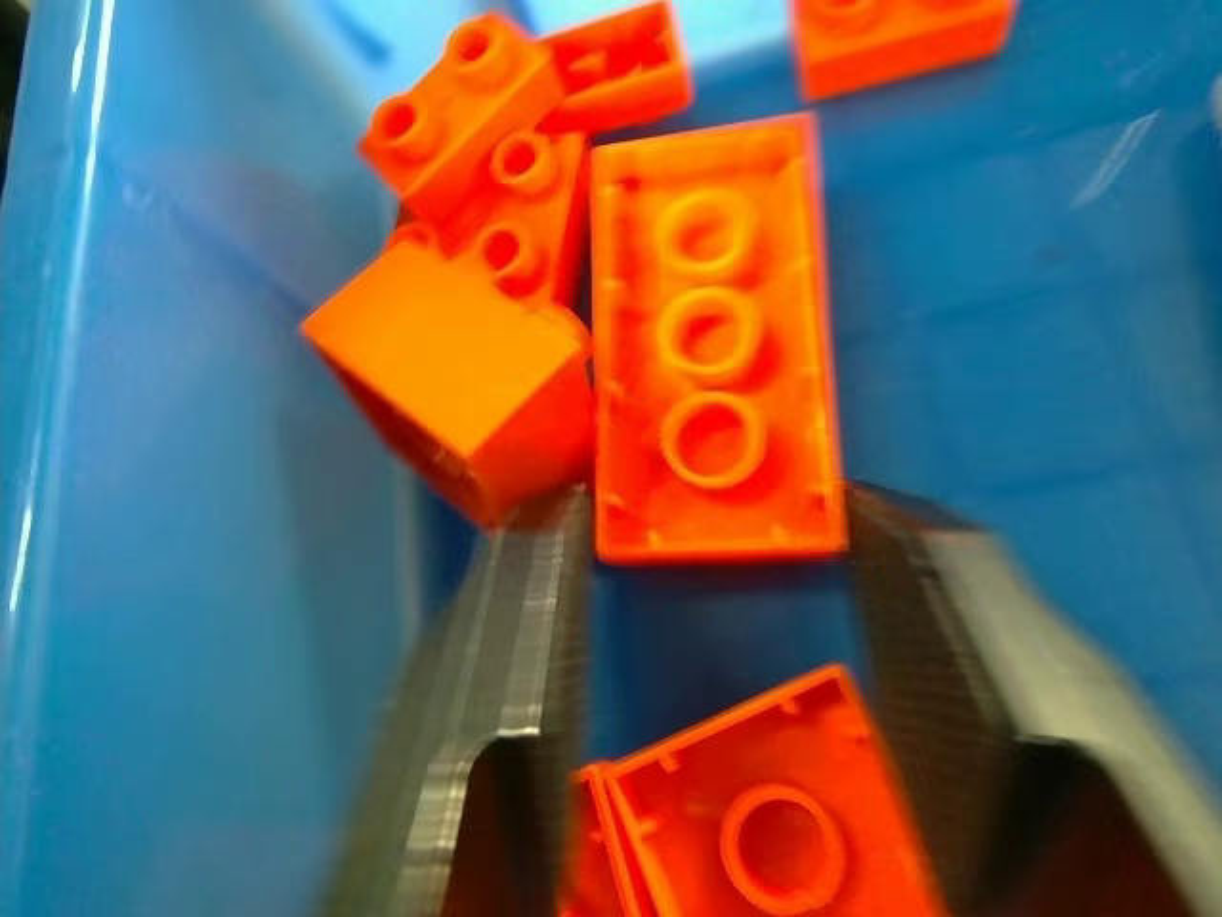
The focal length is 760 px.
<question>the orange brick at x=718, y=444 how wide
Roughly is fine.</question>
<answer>Something like 3 cm.</answer>
